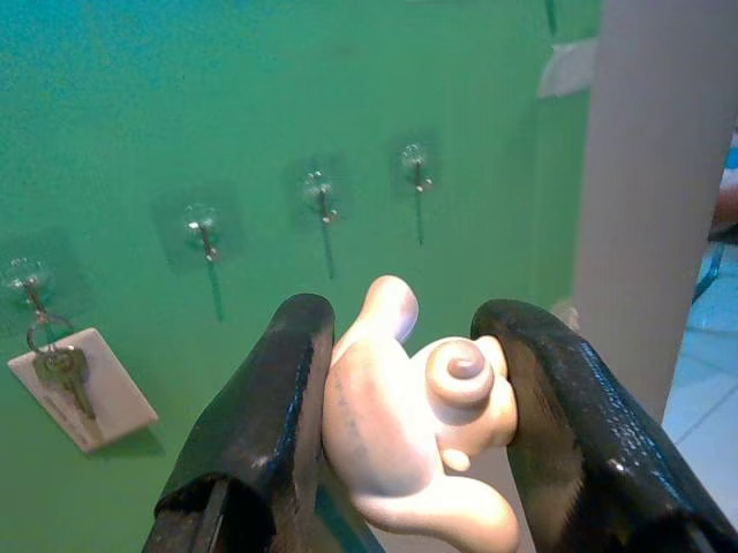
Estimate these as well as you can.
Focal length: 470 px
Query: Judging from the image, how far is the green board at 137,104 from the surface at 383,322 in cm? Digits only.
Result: 24.1
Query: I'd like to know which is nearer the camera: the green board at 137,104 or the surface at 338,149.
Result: green board at 137,104
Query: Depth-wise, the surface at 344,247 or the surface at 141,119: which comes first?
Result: surface at 141,119
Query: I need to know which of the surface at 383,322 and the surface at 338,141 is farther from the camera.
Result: surface at 338,141
